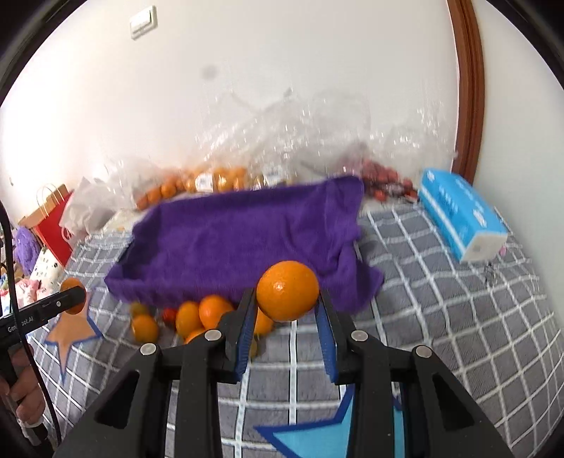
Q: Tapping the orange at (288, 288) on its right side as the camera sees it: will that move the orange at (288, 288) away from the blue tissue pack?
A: yes
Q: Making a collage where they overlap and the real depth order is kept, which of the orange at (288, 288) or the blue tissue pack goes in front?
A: the orange
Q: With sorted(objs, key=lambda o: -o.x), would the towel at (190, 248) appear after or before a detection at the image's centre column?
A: after
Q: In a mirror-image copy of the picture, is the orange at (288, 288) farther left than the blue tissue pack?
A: no
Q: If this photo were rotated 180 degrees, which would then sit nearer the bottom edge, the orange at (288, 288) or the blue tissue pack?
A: the blue tissue pack
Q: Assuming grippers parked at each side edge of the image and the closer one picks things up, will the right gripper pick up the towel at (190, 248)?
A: no
